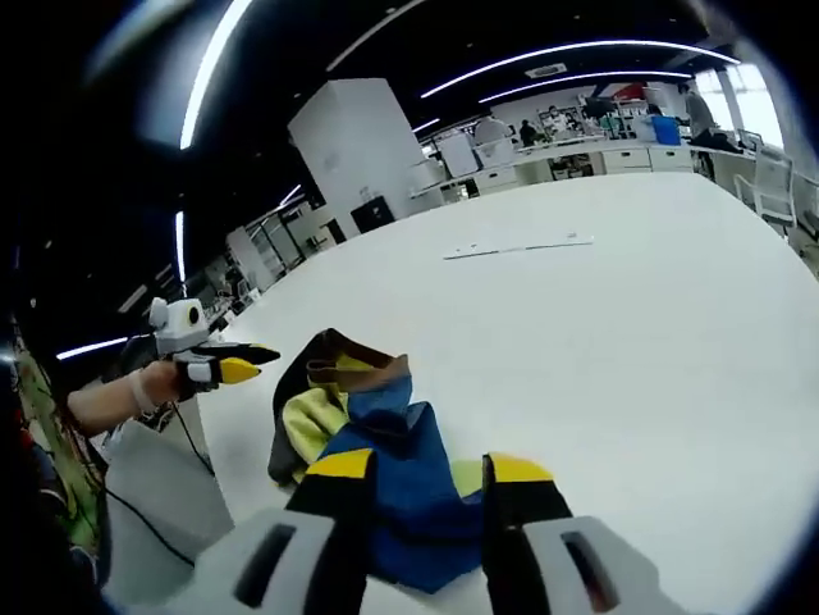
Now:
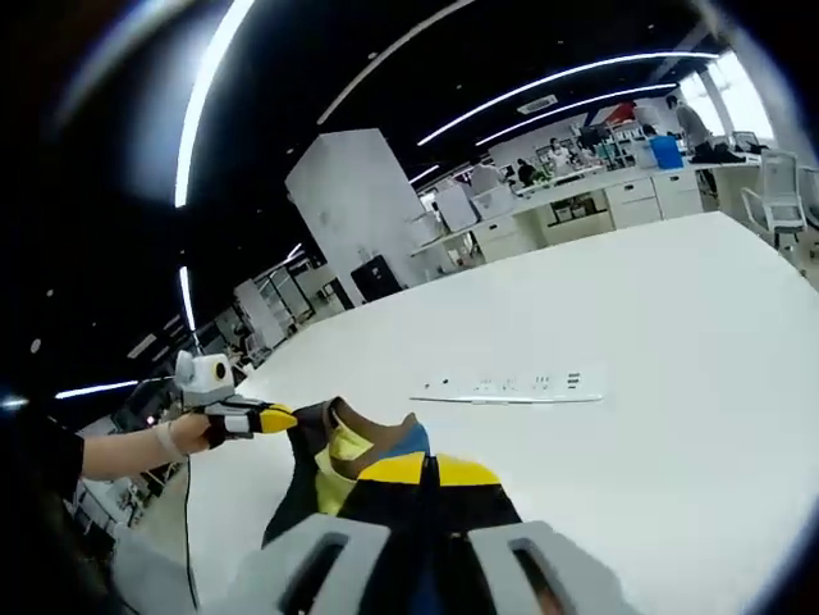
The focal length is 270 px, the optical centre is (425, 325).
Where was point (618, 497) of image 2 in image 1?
[615, 278]
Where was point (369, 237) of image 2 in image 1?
[370, 179]
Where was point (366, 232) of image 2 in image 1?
[368, 175]
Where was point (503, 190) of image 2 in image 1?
[506, 143]
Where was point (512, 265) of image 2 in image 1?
[516, 193]
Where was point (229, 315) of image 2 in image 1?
[219, 264]
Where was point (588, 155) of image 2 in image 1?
[591, 125]
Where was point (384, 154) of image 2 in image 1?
[389, 103]
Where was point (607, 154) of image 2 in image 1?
[610, 126]
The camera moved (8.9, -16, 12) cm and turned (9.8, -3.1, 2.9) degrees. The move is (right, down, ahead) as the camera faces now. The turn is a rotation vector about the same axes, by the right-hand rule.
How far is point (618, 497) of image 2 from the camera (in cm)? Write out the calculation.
Same point in image 1: (615, 278)
Lens distortion: too large to triangulate
Depth ≈ 13.9 cm
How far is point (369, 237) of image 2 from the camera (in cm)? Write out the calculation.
Same point in image 1: (370, 179)
Lens distortion: too large to triangulate
Depth ≈ 269.1 cm
